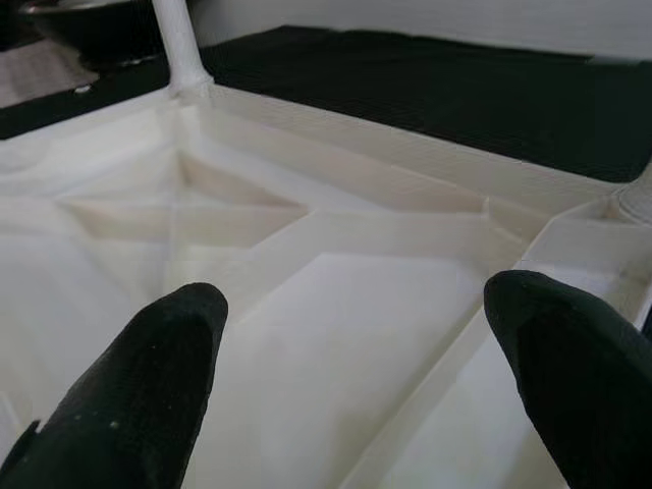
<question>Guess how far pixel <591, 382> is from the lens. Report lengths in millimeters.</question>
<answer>66 mm</answer>
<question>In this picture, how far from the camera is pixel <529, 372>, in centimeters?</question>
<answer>8.1 cm</answer>
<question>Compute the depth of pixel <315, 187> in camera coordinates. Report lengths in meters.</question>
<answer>0.278 m</answer>
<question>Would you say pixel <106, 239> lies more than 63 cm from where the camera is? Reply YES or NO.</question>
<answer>NO</answer>
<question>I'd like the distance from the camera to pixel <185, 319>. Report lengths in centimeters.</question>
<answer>7.7 cm</answer>
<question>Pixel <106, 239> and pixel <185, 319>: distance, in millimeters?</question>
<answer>214 mm</answer>
